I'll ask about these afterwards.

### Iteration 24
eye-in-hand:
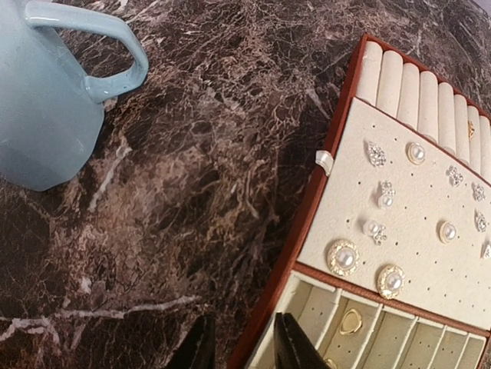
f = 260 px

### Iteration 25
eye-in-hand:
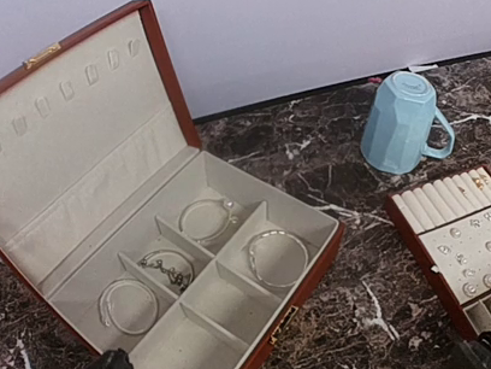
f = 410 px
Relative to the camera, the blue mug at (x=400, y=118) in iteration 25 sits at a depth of 0.436 metres.

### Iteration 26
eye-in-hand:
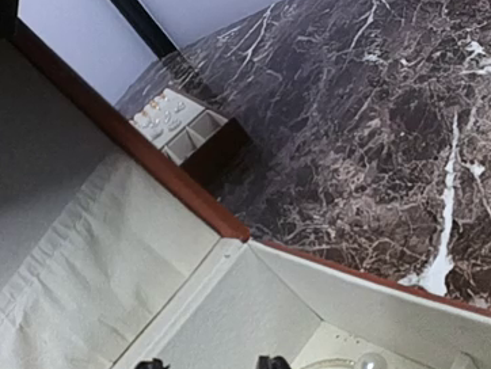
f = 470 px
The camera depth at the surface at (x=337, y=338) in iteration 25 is 0.365 metres.
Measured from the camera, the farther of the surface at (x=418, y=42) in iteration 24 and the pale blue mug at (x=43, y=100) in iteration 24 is the surface at (x=418, y=42) in iteration 24.
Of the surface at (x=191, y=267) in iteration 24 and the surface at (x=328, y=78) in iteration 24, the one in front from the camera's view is the surface at (x=191, y=267) in iteration 24.
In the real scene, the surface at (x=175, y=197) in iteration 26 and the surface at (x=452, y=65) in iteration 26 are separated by 0.196 metres, point to point.
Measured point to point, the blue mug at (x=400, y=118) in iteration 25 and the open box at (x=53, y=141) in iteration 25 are 0.356 metres apart.
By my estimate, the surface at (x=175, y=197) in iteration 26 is 0.177 metres from the camera.
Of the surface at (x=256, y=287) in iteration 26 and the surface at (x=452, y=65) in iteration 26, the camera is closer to the surface at (x=256, y=287) in iteration 26.
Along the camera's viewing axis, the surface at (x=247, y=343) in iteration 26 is 0.173 metres out.
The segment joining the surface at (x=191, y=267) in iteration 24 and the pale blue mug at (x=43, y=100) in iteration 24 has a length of 0.105 metres.
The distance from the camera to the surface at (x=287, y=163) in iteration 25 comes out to 0.512 metres.
